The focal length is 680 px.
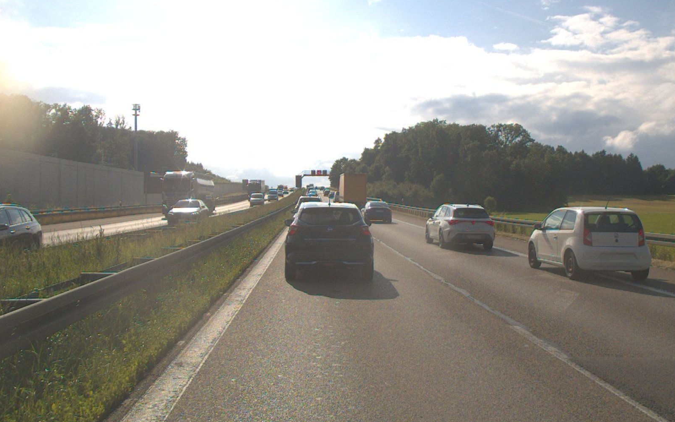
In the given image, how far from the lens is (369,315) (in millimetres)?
9206

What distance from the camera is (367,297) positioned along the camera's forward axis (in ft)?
36.0

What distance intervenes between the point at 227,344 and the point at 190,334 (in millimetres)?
796

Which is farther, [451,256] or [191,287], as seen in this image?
[451,256]

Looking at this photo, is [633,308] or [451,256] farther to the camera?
[451,256]

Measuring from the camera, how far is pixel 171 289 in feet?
30.4

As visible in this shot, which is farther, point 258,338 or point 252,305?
point 252,305

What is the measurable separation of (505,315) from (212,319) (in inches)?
157

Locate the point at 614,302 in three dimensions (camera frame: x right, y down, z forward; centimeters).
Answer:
(438, 138, 1074)

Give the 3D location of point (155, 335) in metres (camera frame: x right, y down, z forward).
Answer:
(-1.86, 1.21, 7.00)

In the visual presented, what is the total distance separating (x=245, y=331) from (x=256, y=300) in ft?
7.93

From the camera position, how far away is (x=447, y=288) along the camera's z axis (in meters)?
12.1

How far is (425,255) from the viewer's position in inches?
768

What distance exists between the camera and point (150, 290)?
8.97 meters

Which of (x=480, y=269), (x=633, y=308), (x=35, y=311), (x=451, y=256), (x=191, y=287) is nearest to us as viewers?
(x=35, y=311)

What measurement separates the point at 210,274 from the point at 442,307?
399 centimetres

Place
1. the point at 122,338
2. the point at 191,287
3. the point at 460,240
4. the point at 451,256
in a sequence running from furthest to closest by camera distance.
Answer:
the point at 460,240, the point at 451,256, the point at 191,287, the point at 122,338

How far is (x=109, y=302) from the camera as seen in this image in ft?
22.3

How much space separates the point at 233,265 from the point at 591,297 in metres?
7.08

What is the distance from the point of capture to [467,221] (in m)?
21.9

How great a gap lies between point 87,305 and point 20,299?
1.86 ft

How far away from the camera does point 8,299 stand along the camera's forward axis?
18.7 feet

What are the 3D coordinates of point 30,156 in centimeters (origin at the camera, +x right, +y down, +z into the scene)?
(-2713, -461, 6028)
